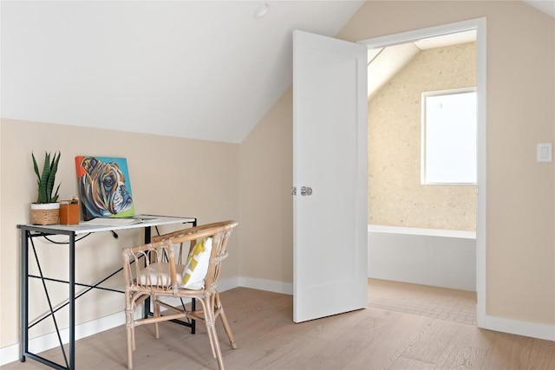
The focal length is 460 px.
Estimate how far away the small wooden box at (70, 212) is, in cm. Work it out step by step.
Opposite edges: (69, 200), (69, 225)
Physical size: about 12.9 cm
Apparent size = 225 - 200 = 25 px
Distance = focal length * physical size / apparent size = 460 * 12.9 / 25 = 237.4 cm
